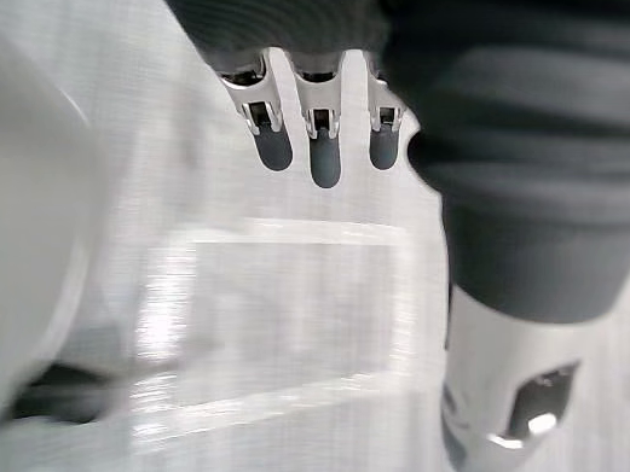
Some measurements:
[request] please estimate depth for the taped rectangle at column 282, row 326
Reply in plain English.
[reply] About 0.574 metres from the camera.
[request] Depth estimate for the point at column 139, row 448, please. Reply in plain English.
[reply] It's about 0.497 metres away.
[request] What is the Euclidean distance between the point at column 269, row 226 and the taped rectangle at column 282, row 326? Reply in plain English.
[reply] Estimated: 0.156 metres.
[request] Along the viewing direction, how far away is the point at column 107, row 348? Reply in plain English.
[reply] Roughly 0.485 metres from the viewpoint.
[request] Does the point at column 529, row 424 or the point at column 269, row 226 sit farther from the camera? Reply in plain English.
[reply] That's the point at column 269, row 226.
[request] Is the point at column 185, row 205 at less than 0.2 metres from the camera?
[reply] nope
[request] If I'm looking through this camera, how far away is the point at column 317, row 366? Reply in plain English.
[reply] It's roughly 0.595 metres from the lens.
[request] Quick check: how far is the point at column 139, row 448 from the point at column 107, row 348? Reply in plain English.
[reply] They're about 0.137 metres apart.
